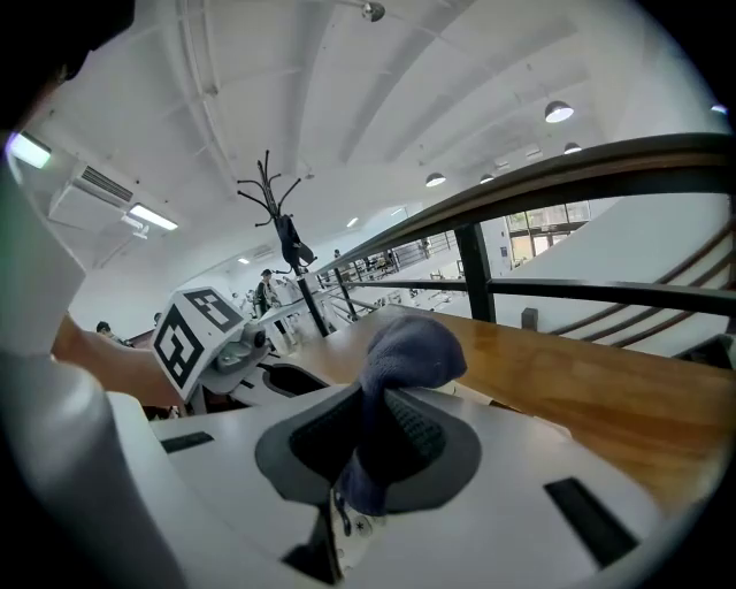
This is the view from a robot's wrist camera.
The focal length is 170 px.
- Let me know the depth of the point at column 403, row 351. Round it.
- 11 cm
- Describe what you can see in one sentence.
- A gripper with dark pads holds a bunched navy fabric item over a wooden surface beside a dark railing, in a large white-ceilinged room with hanging lamps and people in the background.
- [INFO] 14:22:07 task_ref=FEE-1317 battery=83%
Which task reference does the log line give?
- FEE-1317
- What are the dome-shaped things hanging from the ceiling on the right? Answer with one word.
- Lamps
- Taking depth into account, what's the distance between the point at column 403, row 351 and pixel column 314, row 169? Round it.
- 580 cm
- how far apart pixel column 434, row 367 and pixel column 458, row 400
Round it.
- 3 cm
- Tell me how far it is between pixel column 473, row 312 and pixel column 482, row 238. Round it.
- 21 cm
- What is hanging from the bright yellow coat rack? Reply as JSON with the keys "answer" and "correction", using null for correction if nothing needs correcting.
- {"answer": "a dark item that looks like a bag or garment", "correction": "the coat rack is black, not bright yellow"}
